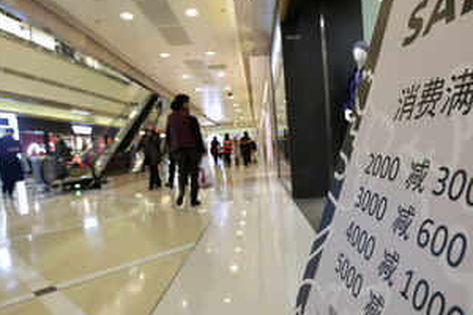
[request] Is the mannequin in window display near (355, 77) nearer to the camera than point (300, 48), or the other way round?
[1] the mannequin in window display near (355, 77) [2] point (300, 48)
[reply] [1] the mannequin in window display near (355, 77)
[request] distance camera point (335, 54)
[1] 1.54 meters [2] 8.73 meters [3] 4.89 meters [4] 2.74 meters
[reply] [3] 4.89 meters
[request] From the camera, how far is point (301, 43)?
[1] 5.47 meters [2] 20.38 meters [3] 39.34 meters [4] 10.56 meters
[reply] [1] 5.47 meters
